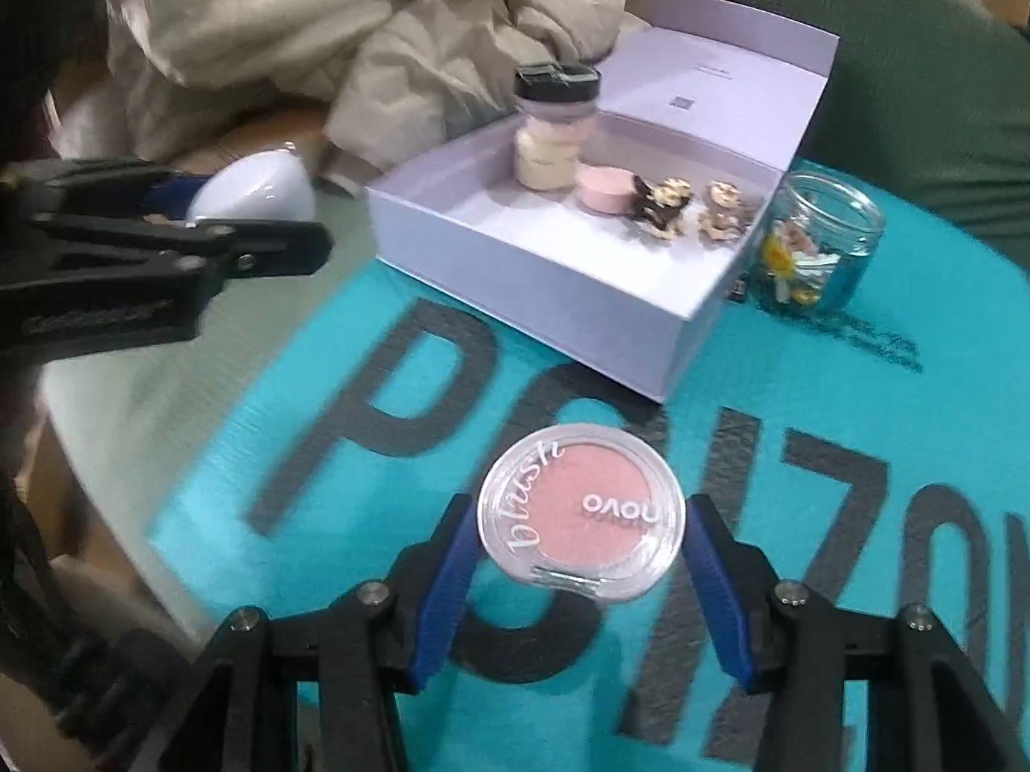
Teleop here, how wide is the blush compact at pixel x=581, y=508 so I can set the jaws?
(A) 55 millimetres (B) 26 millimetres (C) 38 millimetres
A
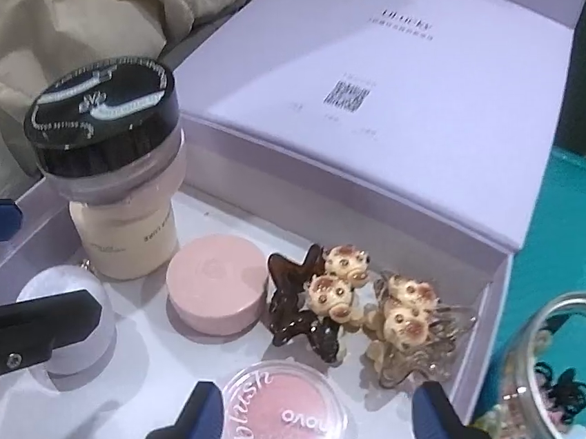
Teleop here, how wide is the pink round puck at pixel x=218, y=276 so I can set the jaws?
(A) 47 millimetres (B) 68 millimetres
A
